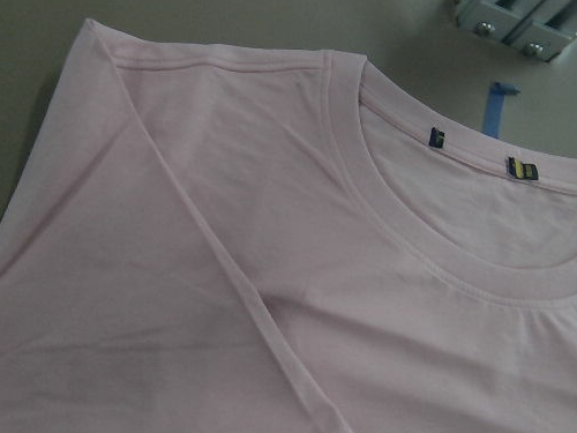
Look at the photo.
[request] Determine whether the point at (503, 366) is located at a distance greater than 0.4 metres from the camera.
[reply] no
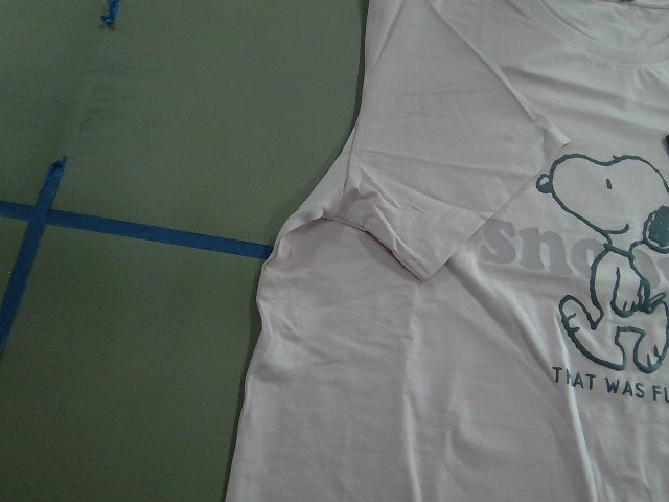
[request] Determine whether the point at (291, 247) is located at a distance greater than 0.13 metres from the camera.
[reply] yes
